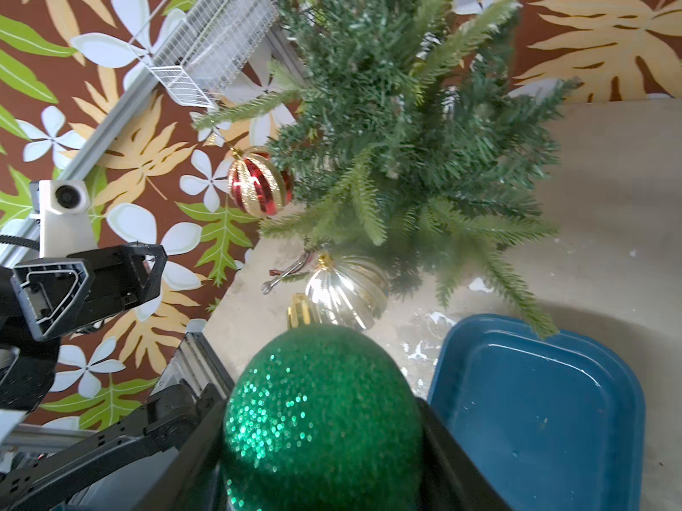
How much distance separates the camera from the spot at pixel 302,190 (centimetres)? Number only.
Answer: 27
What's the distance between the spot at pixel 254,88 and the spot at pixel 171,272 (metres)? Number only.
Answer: 0.50
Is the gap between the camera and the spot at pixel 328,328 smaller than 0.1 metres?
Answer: Yes.
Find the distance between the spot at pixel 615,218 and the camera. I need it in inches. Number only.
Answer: 15
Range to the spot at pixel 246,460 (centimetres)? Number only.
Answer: 7
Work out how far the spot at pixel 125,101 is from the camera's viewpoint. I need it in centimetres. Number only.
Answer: 53
